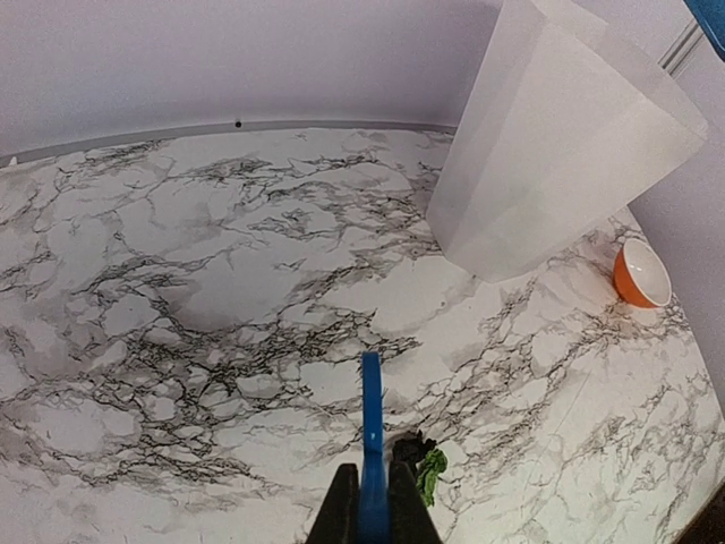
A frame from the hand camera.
range to the spot at x=215, y=77: 42 centimeters
further back: the spot at x=329, y=383 or the spot at x=239, y=495: The spot at x=329, y=383
the spot at x=233, y=108 z-depth: 47 centimeters
the spot at x=489, y=449 camera range: 35 centimeters
